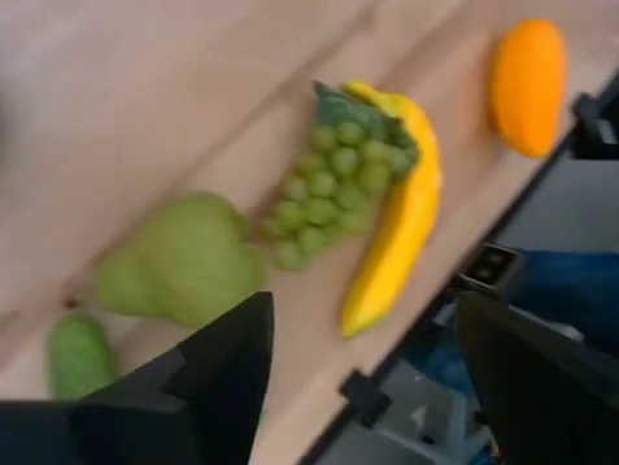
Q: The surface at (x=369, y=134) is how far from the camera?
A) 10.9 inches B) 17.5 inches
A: A)
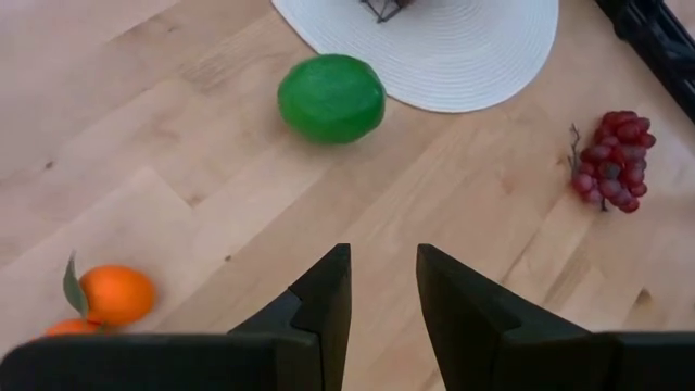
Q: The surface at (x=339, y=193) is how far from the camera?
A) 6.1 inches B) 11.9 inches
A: B)
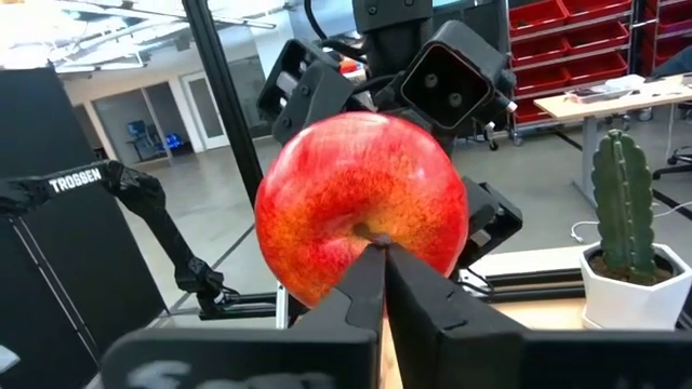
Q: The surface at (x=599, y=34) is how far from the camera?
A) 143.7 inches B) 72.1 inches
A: A)
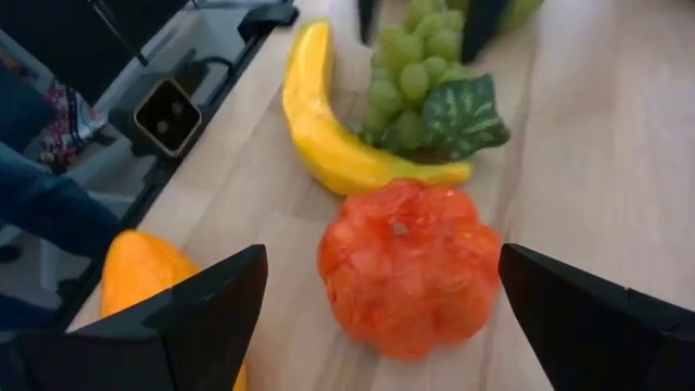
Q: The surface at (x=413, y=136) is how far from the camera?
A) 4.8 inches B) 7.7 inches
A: B)
